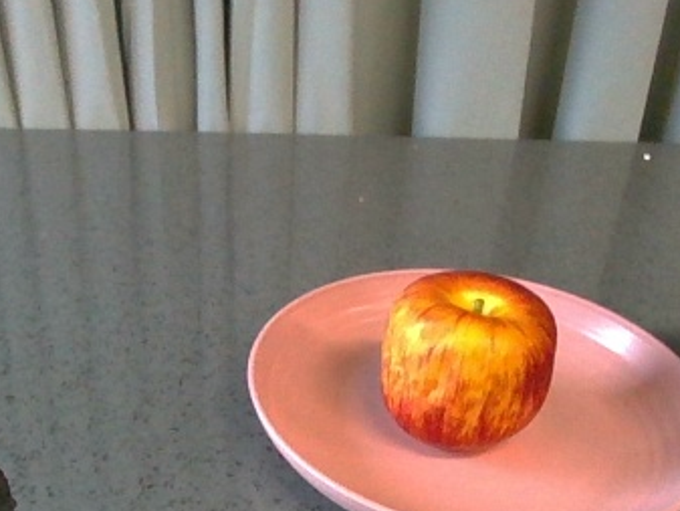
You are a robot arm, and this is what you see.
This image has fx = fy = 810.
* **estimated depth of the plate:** 32.0 centimeters
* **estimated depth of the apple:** 29.9 centimeters
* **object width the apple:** 6.5 centimeters
